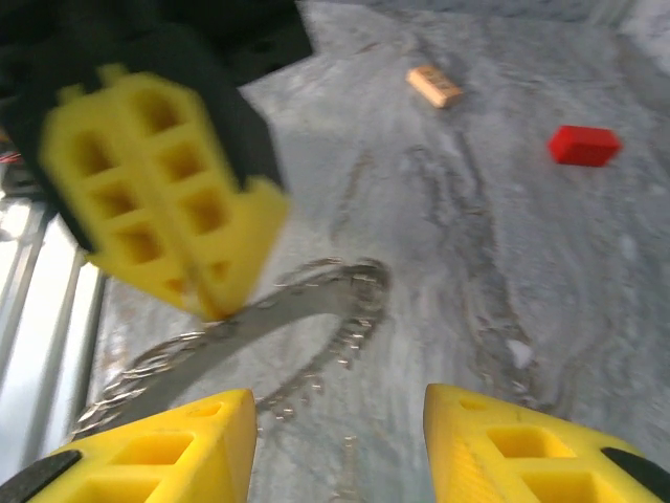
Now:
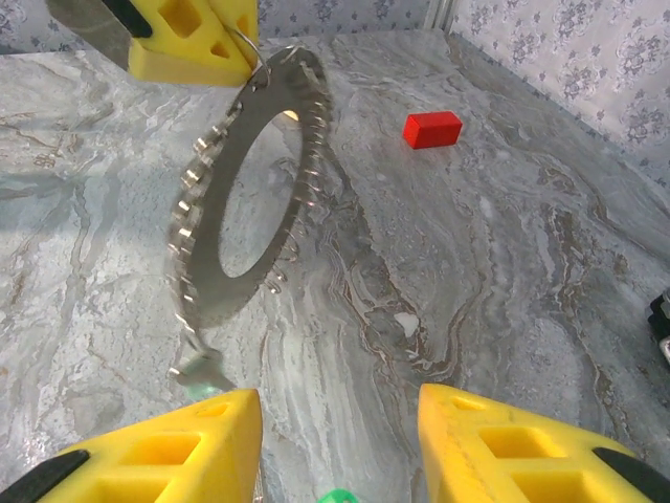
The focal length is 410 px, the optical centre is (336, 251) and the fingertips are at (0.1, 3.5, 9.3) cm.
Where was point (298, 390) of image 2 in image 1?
[400, 392]
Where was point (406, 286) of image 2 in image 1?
[525, 313]
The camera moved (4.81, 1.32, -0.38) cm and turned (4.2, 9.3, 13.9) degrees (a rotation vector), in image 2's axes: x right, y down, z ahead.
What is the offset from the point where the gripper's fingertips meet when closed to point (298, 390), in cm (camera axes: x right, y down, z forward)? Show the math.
Same point in image 1: (400, 392)
Lens distortion: small
With the camera's turn undone = (400, 392) rotated by (-4.2, -9.3, -13.9) degrees = (370, 411)
Disparity in x = 370 - 298 = 72 px
Pixels from centre = 370 - 336 = 34 px
Depth = (focal length * move right - pixels from centre * move ahead) / disparity = (410 * 4.81 - 34 * (-0.38)) / 72 = (1972.1 - (-12.92)) / 72 = 1985.02 / 72 = 27.6 cm
Right of the camera = (x - centre x) * depth / focal length = (298 - 336) * 27.6 / 410 = -2.6 cm
Down from the camera = (y - centre y) * depth / focal length = (390 - 251) * 27.6 / 410 = 9.4 cm
Offset = (right, down, depth) - fingertips = (-2.6, 9.4, 27.6) - (0.1, 3.5, 9.3) = (-2.7, 5.9, 18.3) cm
Between the fingers? no
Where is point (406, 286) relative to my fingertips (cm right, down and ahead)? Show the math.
Same point in image 1: (525, 313)
Lens distortion: small
With the camera's turn undone = (525, 313) rotated by (-4.2, -9.3, -13.9) degrees = (463, 302)
Disparity in x = 463 - 406 = 57 px
Pixels from centre = 463 - 336 = 127 px
Depth = (focal length * move right - pixels from centre * move ahead) / disparity = (410 * 4.81 - 127 * (-0.38)) / 57 = (1972.1 - (-48.26)) / 57 = 2020.36 / 57 = 35.4 cm
Right of the camera = (x - centre x) * depth / focal length = (406 - 336) * 35.4 / 410 = 6.0 cm
Down from the camera = (y - centre y) * depth / focal length = (286 - 251) * 35.4 / 410 = 3.0 cm
Offset = (right, down, depth) - fingertips = (6.0, 3.0, 35.4) - (0.1, 3.5, 9.3) = (5.9, -0.5, 26.1) cm
Between the fingers? no
